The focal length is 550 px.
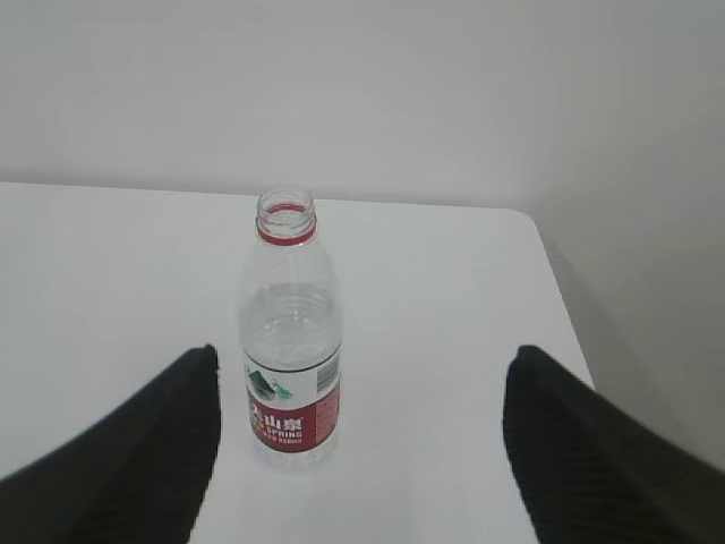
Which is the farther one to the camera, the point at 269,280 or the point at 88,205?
the point at 88,205

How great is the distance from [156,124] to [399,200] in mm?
290

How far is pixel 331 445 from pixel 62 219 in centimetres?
39.5

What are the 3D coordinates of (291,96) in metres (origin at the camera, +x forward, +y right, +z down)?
(0.593, -0.078, -0.165)

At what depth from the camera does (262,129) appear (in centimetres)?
62.0

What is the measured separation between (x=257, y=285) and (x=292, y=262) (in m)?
0.028

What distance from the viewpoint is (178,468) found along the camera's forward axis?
0.093 m

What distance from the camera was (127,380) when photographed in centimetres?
45.7

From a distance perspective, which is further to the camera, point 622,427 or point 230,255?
point 230,255

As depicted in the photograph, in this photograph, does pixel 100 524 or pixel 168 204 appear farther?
pixel 168 204

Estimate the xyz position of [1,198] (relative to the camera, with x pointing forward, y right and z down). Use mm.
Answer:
(620, -402, -58)

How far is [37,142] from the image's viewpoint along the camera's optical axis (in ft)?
2.111

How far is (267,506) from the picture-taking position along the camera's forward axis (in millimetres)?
390

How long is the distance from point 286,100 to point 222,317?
24.2 centimetres

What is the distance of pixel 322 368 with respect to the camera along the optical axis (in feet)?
1.091

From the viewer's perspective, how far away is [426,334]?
514mm

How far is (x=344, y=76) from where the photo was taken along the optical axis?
575 millimetres

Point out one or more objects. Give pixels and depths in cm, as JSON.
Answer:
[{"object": "bottle", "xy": [291, 333], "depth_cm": 31.5}]
